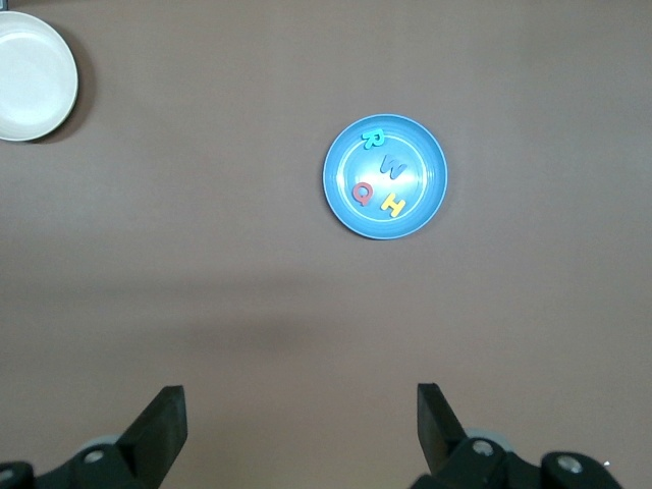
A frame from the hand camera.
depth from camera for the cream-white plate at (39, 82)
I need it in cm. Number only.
63.8
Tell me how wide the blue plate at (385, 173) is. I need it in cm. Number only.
19.6
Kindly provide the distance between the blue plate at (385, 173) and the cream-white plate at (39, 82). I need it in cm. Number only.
58.5
